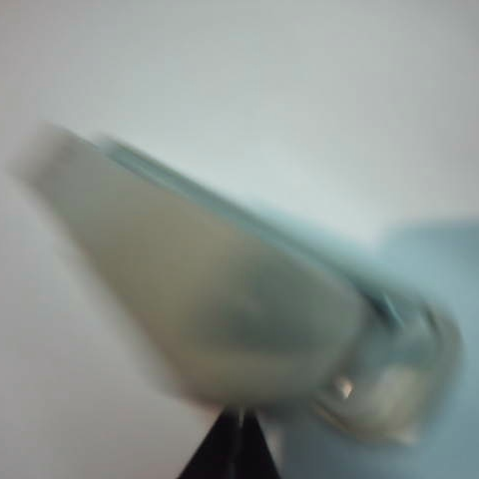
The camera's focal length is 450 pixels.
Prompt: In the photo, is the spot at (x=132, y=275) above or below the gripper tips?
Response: The spot at (x=132, y=275) appears above the gripper tips in the photo.

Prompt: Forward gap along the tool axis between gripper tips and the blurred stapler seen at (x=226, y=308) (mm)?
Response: That'd be 47 millimeters.

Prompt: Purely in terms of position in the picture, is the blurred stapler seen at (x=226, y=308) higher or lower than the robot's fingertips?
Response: The blurred stapler seen at (x=226, y=308) is higher in the picture.

